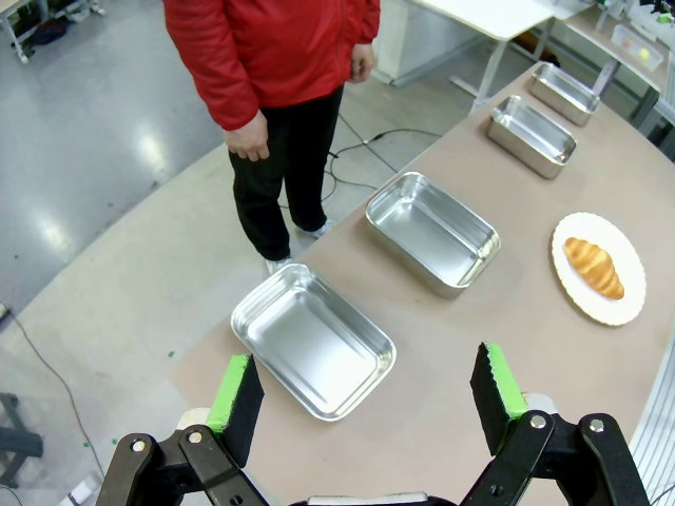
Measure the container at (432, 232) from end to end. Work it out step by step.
Real size ≈ 19.0 cm
Edge pixels: (384, 188), (479, 273)
Apparent size = sqrt((479 - 384)^2 + (273 - 188)^2) = 127 px
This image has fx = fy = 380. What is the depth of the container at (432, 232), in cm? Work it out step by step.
Distance = focal length * real size / apparent size = 380 * 19.0 / 127 = 56.9 cm
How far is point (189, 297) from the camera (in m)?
1.46
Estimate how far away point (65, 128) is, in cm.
191.6
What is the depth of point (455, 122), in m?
2.02
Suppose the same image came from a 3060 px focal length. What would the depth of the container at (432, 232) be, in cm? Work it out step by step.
Distance = focal length * real size / apparent size = 3060 * 19.0 / 127 = 457.8 cm
